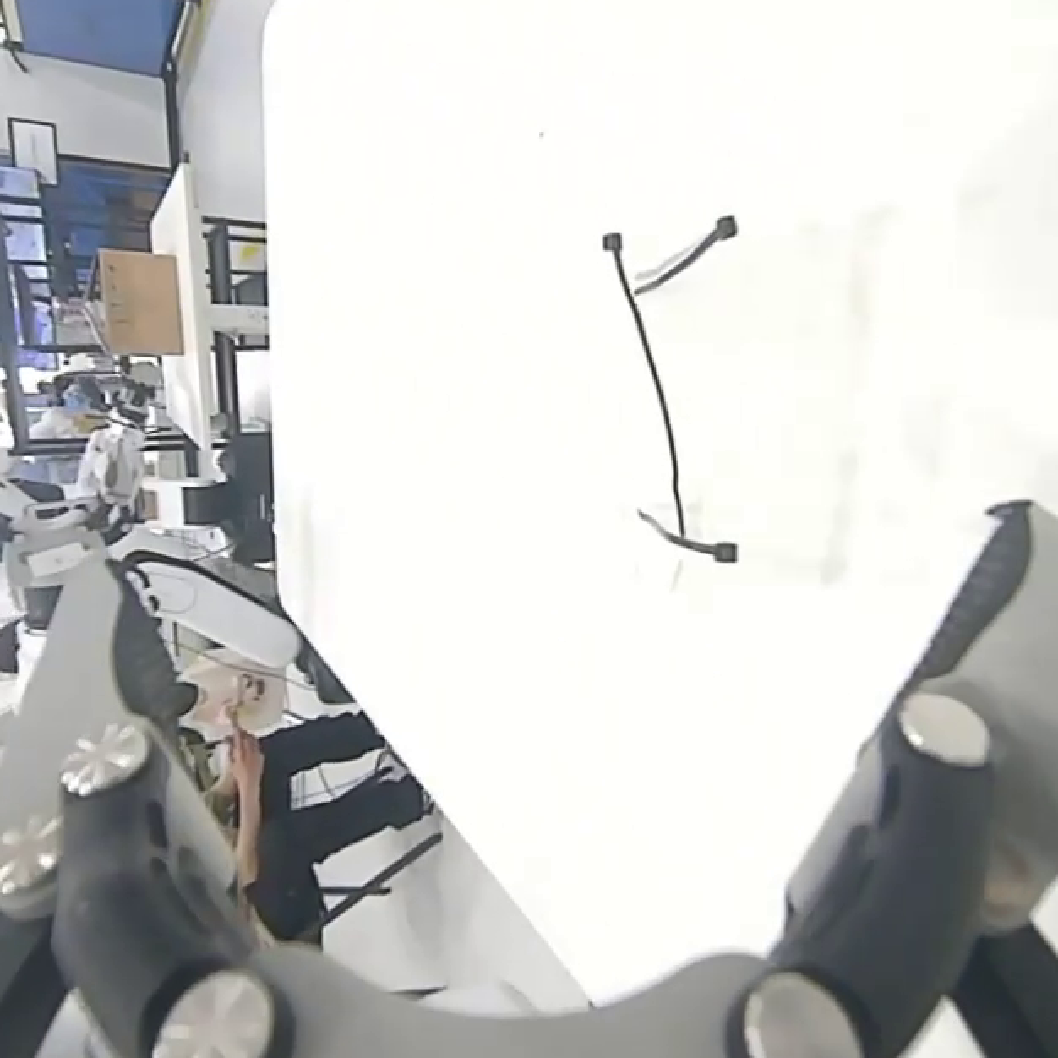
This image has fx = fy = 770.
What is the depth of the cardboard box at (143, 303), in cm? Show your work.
Actual size ≈ 22.4 cm
Edges: (139, 251), (147, 354)
Size in pixels = √((147 - 139)² + (354 - 251)²) = 103 px
Depth = focal length · actual size / size in pixels = 770 · 22.4 / 103 = 167.5 cm
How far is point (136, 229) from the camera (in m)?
4.111
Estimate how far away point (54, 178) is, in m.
3.984
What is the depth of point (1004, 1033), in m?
0.079
